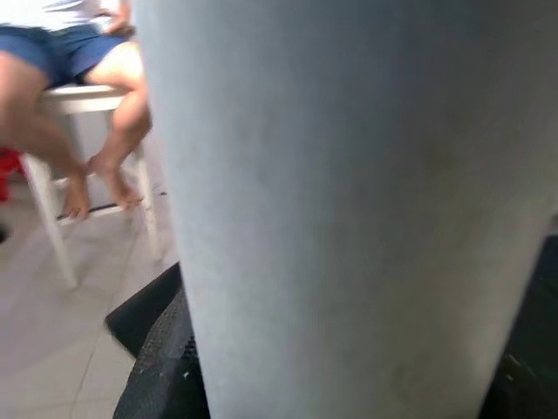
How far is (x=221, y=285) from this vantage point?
56 millimetres

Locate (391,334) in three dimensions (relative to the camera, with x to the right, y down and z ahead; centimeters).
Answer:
(1.7, 2.0, 5.5)

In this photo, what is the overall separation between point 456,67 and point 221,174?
0.033 metres

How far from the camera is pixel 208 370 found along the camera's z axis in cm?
6.1

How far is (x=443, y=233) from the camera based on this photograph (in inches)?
1.90

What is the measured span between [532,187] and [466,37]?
0.022m

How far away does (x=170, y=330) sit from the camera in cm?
6.3

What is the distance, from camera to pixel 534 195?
0.048 m

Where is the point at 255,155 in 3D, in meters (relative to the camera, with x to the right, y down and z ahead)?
(-0.003, -0.007, 0.047)

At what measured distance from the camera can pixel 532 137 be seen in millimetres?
45

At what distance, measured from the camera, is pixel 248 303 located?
5.5 centimetres

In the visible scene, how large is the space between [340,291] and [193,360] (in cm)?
2.9

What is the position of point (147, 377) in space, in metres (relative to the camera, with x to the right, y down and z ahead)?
(-0.021, 0.028, 0.057)

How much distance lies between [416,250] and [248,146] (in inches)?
1.08

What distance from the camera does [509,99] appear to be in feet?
0.143

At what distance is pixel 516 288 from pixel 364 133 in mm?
38

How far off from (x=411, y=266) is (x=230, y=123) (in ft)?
0.106

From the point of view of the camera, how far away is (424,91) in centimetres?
4.2
